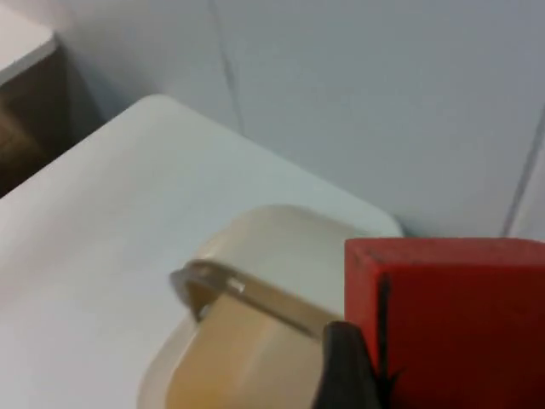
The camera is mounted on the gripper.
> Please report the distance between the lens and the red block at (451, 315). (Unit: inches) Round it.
Approx. 4 in
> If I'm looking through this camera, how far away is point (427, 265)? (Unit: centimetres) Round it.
Approx. 11 cm
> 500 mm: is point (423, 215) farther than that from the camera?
Yes
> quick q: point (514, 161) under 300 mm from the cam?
No
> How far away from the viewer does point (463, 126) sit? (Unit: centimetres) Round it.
Approx. 52 cm
